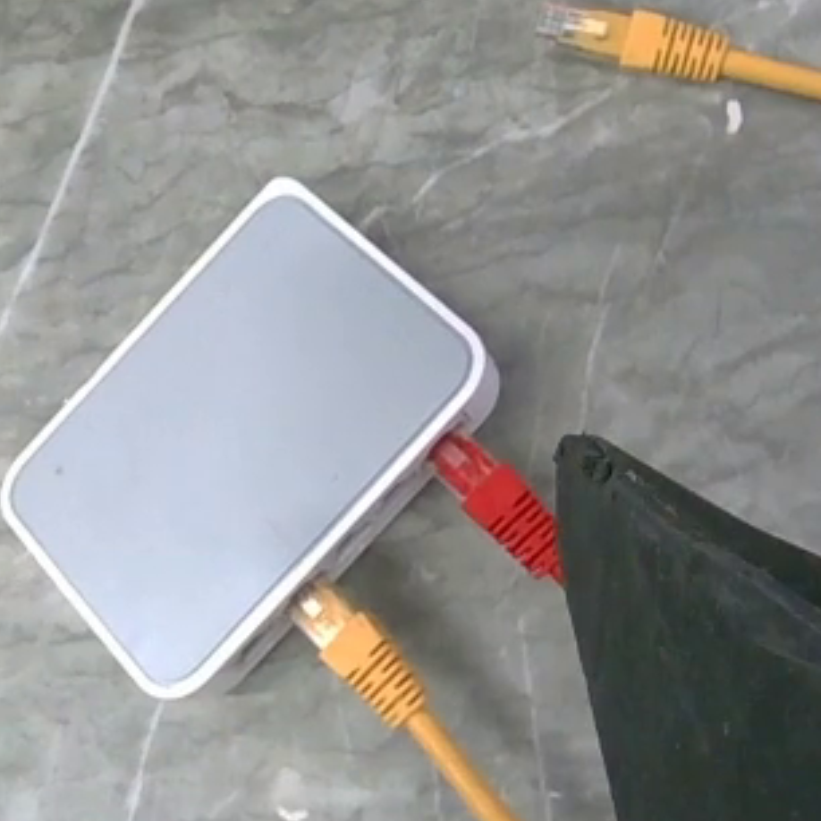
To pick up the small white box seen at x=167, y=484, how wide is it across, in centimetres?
about 7.2 cm

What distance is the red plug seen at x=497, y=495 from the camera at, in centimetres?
about 24.0 cm

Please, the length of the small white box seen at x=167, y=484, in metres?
about 0.103 m

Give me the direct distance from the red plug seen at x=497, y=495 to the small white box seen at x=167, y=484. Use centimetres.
about 7.1 cm

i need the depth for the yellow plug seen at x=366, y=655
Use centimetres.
about 24.0 cm

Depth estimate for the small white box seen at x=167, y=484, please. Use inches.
about 10.1 in

